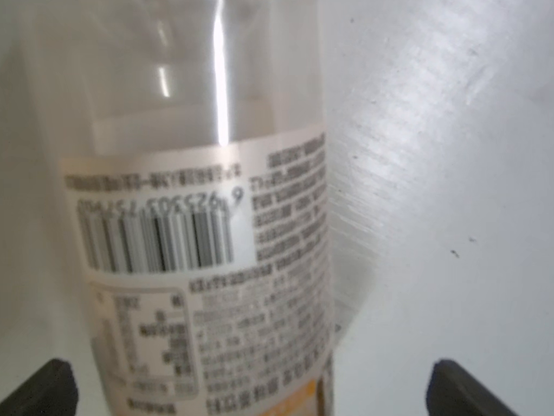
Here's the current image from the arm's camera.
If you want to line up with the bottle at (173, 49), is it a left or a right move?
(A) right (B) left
B
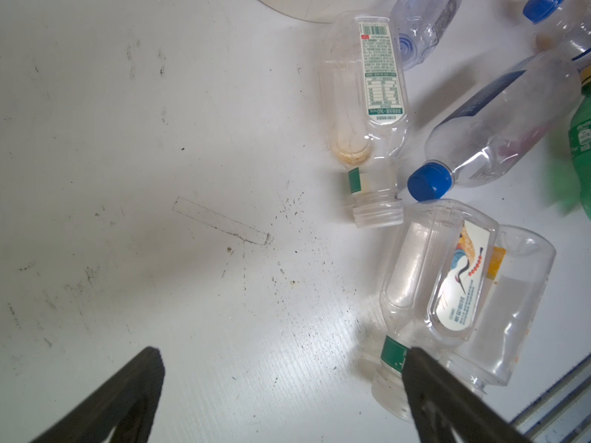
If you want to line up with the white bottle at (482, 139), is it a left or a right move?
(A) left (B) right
B
